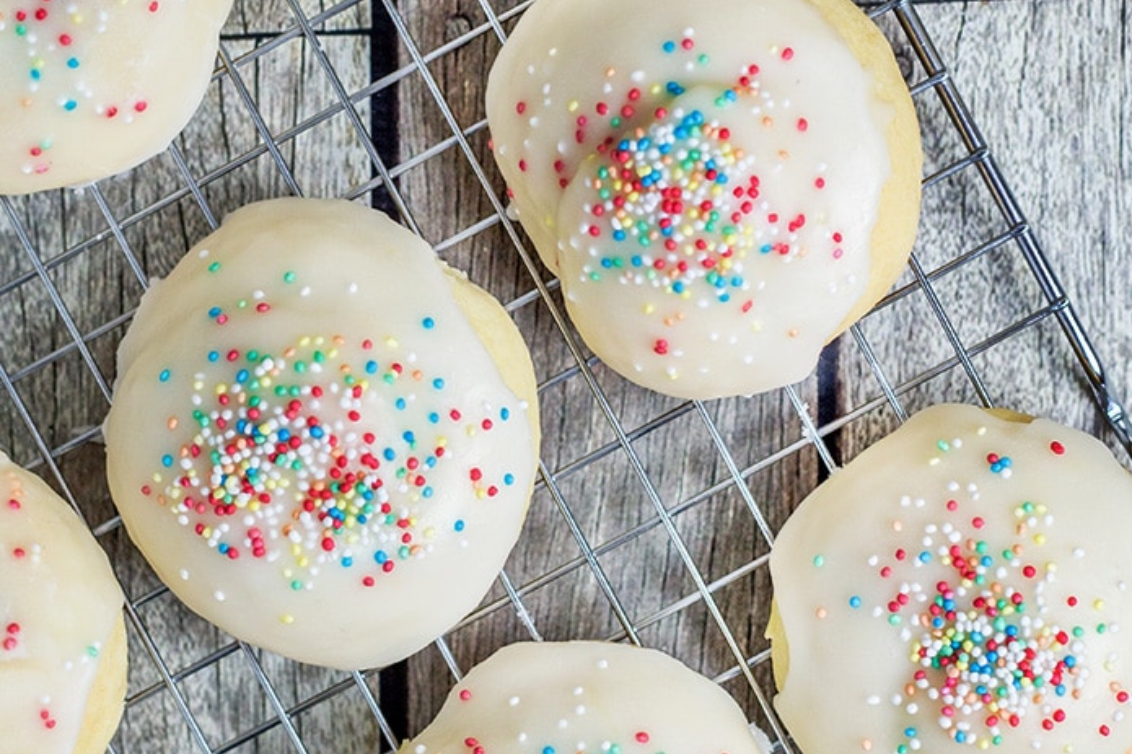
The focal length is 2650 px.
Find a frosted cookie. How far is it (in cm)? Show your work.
Position in the image: (323, 433)
Endpoints: (256, 202), (390, 660)
Span in pixels = sqrt((390 - 256)^2 + (660 - 202)^2) = 477 px
Real span: about 6.4 cm
Depth = focal length * real span / span in pixels = 2650 * 6.4 / 477 = 35.6 cm
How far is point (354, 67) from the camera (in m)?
0.381
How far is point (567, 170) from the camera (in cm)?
36.0
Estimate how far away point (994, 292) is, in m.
0.382
